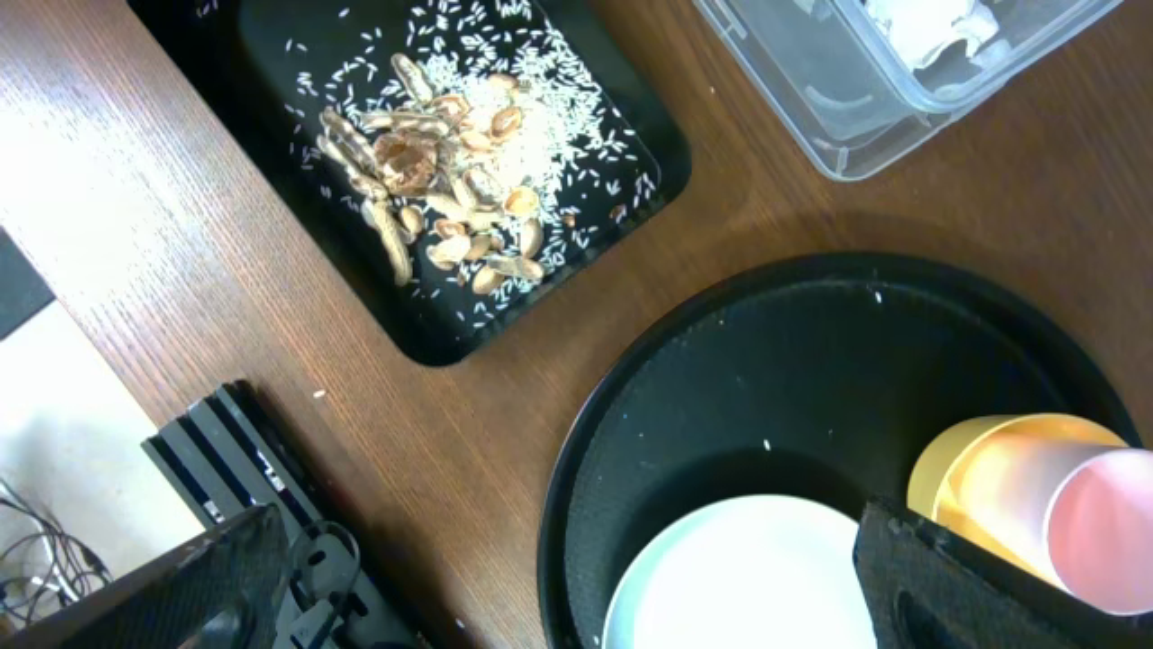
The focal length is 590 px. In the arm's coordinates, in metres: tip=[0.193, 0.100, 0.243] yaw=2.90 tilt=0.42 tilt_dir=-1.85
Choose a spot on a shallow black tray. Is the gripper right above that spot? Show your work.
Shallow black tray: at (835, 354)
Where the gripper would land: (568, 367)
Error right in the picture ≈ 0.161 m
Error up in the picture ≈ 0.010 m
Picture right, in the arm's axes = (cos(yaw), sin(yaw)) = (cos(2.90), sin(2.90)) = (-0.971, 0.239)
Picture up, in the arm's axes = (-sin(yaw), cos(yaw)) = (-0.239, -0.971)
Move = error right * picture right + error up * picture up = 0.161 * (-0.971, 0.239) + 0.010 * (-0.239, -0.971) = (-0.159, 0.029) m
Target = tip + move = (0.193, 0.100) + (-0.159, 0.029) = (0.034, 0.129) m
Distance to move = sqrt((-0.159)^2 + 0.029^2) = 0.162 m
Lined up (within 0.02 m)? 0.162 >= 0.02, so no
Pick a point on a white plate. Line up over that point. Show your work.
White plate: at (743, 577)
Where the gripper would land: (568, 367)
Error right in the picture ≈ 0.108 m
Error up in the picture ≈ -0.128 m
Picture right, in the arm's axes = (cos(yaw), sin(yaw)) = (cos(2.90), sin(2.90)) = (-0.971, 0.239)
Picture up, in the arm's axes = (-sin(yaw), cos(yaw)) = (-0.239, -0.971)
Move = error right * picture right + error up * picture up = 0.108 * (-0.971, 0.239) + (-0.128) * (-0.239, -0.971) = (-0.074, 0.150) m
Target = tip + move = (0.193, 0.100) + (-0.074, 0.150) = (0.119, 0.250) m
Distance to move = sqrt((-0.074)^2 + 0.150^2) = 0.167 m
Lined up to begin with (within 0.02 m)? 0.167 >= 0.02, so no
